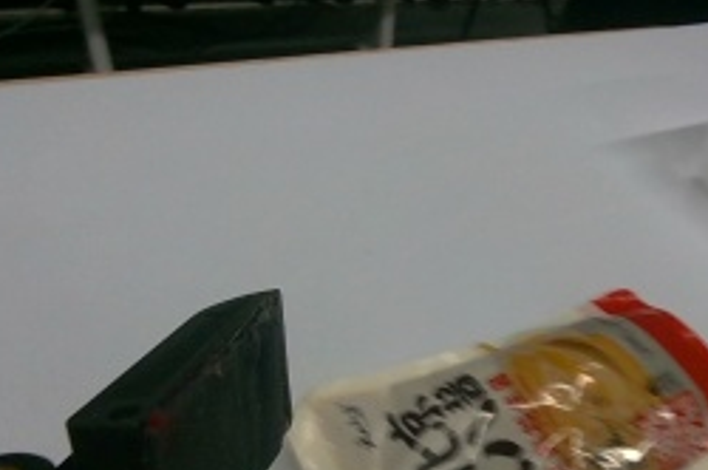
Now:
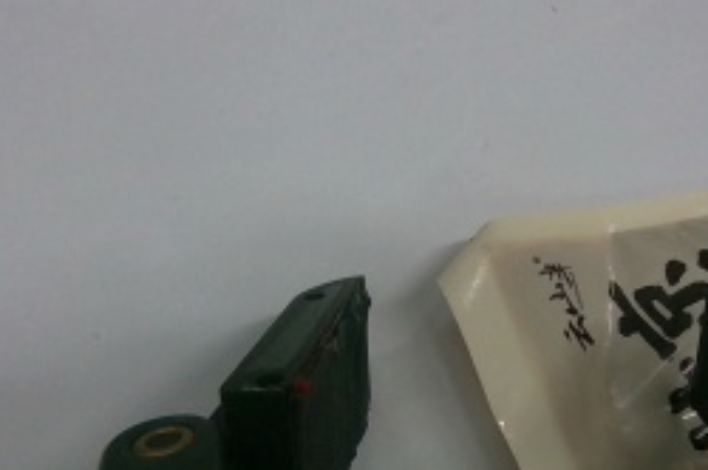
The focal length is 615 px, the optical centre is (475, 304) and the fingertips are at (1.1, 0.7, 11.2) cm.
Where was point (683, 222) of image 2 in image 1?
[428, 368]
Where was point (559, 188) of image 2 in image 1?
[359, 357]
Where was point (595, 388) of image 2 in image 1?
out of view
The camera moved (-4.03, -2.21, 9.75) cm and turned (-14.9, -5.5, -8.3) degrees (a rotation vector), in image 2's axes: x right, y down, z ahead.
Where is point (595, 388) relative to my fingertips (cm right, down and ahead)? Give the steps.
Match in image 1: out of view, so can't triangulate
Depth: about 9.3 cm
Right of the camera = (x - centre x) * depth / focal length = (595 - 475) * 9.3 / 615 = 1.8 cm
Down from the camera = (y - centre y) * depth / focal length = (388 - 304) * 9.3 / 615 = 1.3 cm
From the fingertips = (right, down, depth) - fingertips = (1.8, 1.3, 9.3) - (1.1, 0.7, 11.2) = (0.7, 0.6, -1.9) cm
Between the fingers? yes
